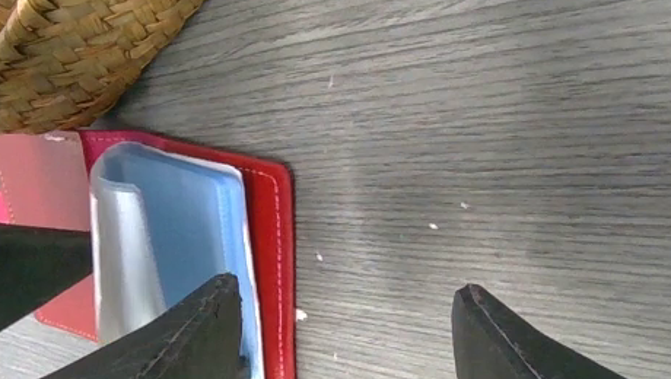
Input: I'd like the distance from the camera to pixel (25, 37).
Output: approximately 17.2 cm
Input: the depth at pixel (515, 365)?
Output: approximately 9.2 cm
Input: Which is the far one, pixel (337, 41) or pixel (130, 108)?
Output: pixel (130, 108)
Input: What depth does the camera see pixel (132, 83) at?
Output: approximately 22.9 cm
